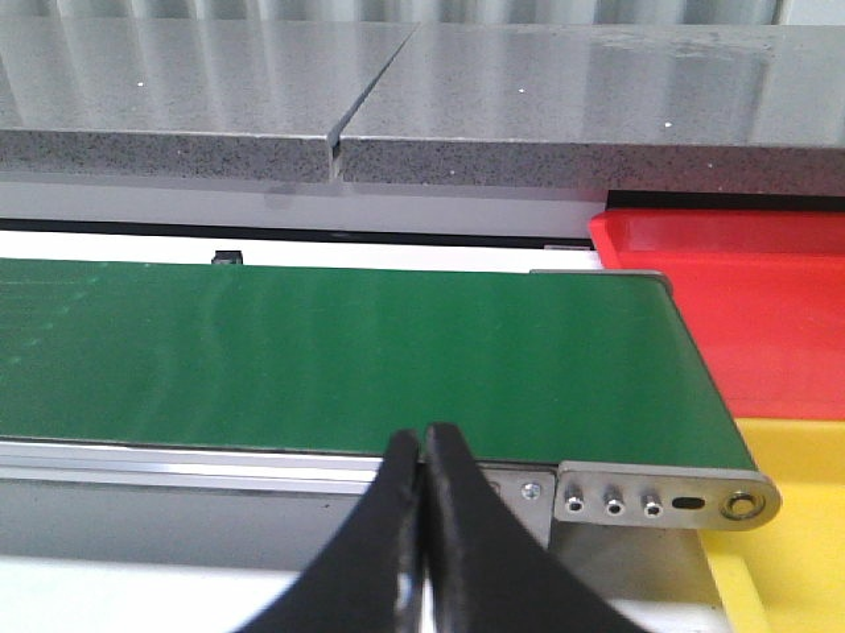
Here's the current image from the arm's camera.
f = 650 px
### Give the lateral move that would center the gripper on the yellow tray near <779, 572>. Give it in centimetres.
Right 15.2 centimetres.

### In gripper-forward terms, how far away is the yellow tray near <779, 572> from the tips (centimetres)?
12.7 centimetres.

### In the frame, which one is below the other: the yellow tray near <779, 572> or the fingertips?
The yellow tray near <779, 572>.

